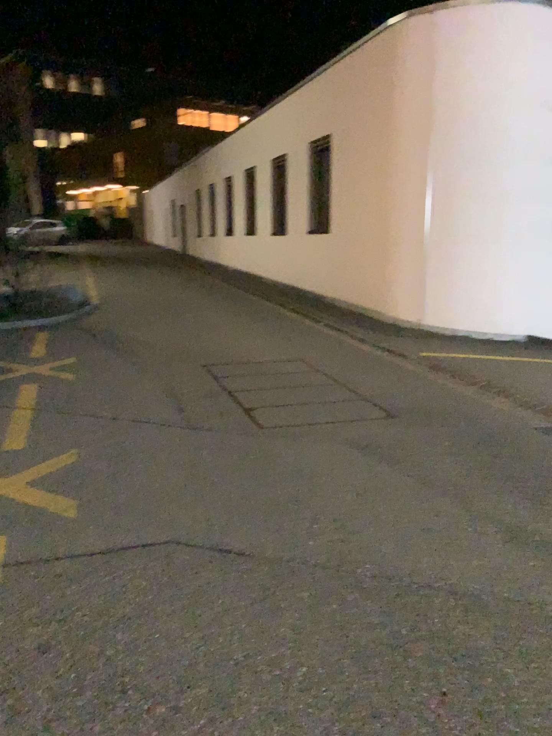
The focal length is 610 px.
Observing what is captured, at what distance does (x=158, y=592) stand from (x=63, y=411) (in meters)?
2.63

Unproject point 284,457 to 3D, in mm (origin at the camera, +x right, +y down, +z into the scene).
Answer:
(66, 649, 4074)

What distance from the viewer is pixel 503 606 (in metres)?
2.52

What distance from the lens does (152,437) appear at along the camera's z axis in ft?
14.3

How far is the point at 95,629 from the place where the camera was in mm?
2309

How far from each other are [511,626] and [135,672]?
1.44 metres

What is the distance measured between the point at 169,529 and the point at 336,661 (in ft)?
3.90

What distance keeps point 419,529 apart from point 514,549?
458 mm

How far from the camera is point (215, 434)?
14.7 ft

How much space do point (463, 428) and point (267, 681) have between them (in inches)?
126

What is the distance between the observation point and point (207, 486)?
141 inches

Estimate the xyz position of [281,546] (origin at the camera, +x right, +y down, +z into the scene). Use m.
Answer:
(0.03, 0.90, 2.94)

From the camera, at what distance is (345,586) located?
264 cm

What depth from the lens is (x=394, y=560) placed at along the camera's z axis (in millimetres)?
2852

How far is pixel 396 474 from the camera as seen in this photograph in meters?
3.85

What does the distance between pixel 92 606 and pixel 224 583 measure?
1.79ft

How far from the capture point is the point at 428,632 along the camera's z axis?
2348 mm

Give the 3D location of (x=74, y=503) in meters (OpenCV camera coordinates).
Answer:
(-1.08, 0.77, 3.30)
